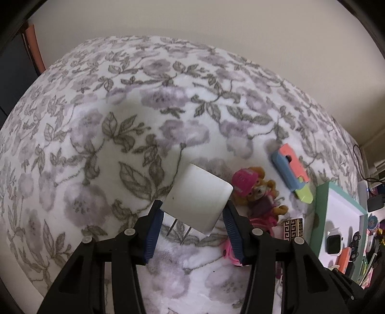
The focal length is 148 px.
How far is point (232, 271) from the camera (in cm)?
13.8
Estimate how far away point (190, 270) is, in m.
0.135
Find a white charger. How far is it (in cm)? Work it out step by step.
Location: (200, 198)
Opposite edges: (168, 194), (217, 219)
Size in pixels = √((217 - 168)² + (219 - 194)²) = 55 px
Physical size ≈ 4.1 cm
Depth = focal length · physical size / size in pixels = 148 · 4.1 / 55 = 11.0 cm
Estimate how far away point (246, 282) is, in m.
0.133
